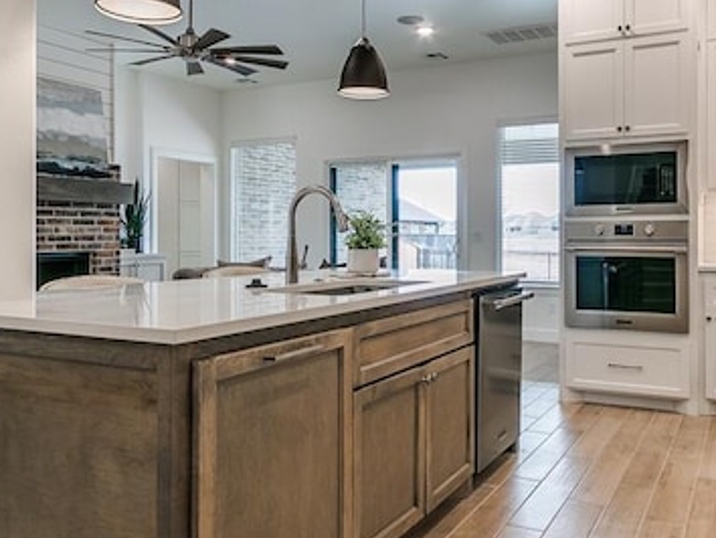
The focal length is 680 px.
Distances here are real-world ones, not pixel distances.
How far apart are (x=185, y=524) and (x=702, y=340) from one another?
3.46 meters

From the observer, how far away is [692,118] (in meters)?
3.86

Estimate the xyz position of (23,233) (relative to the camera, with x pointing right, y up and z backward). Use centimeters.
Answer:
(-99, 11, -214)

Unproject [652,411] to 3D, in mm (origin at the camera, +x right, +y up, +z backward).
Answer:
(1838, -884, -4135)

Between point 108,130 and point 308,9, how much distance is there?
2.26 meters

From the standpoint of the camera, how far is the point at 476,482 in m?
3.06

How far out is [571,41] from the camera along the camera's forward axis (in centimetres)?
421

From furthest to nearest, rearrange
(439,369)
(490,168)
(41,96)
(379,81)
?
(490,168), (41,96), (379,81), (439,369)

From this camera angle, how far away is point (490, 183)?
719 cm

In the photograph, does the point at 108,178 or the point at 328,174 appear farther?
the point at 328,174

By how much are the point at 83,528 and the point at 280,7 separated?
16.3 feet

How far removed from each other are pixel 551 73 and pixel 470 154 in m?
1.21

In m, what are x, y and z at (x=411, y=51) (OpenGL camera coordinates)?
(0.57, 2.30, -6.99)

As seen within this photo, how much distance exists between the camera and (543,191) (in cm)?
697

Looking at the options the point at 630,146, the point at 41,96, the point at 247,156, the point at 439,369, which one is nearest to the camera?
the point at 439,369

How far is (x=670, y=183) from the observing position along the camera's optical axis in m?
3.94

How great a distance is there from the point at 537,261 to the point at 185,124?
4.59m

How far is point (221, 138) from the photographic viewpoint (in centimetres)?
900

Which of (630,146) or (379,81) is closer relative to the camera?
(379,81)

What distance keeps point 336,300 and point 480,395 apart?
115 cm

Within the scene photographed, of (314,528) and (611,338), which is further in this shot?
(611,338)

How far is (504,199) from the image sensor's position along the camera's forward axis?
716 centimetres

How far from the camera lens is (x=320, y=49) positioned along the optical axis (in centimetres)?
699
